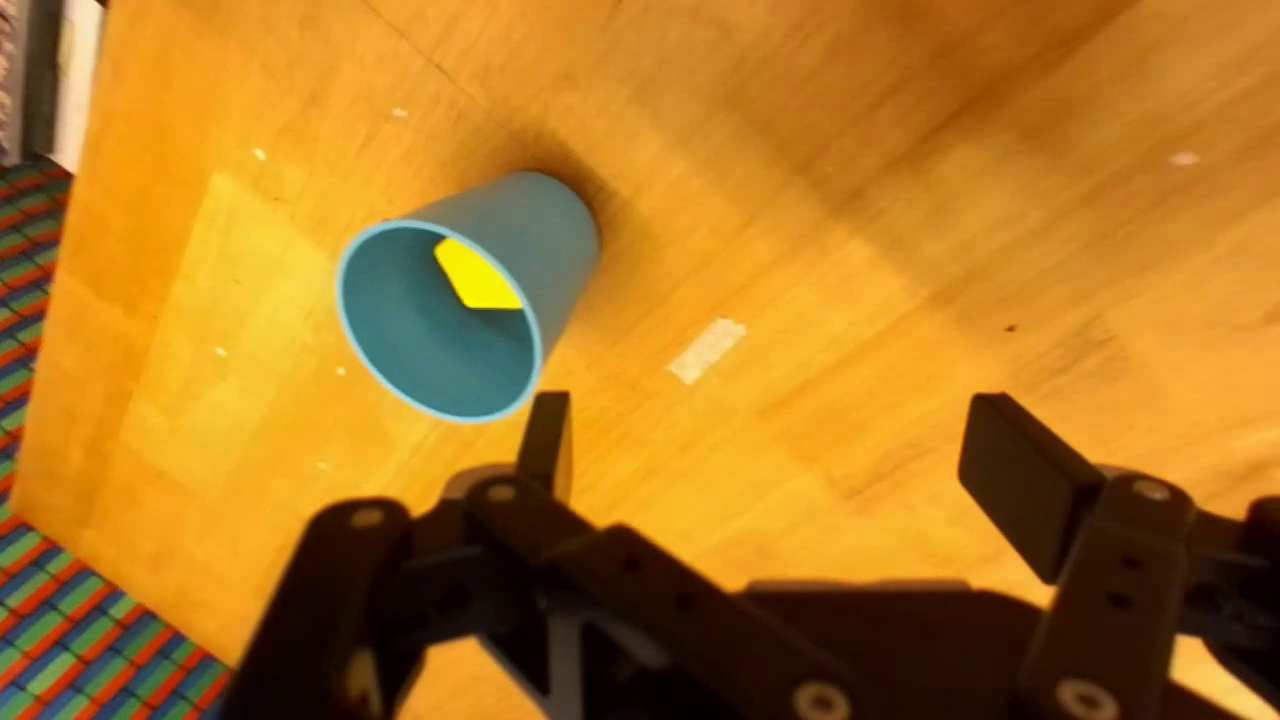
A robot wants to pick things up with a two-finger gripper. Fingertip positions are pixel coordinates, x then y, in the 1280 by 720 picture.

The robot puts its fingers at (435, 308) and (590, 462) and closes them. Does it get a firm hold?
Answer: No

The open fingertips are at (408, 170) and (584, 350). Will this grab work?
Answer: Yes

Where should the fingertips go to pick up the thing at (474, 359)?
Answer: [[440, 165], [599, 330]]

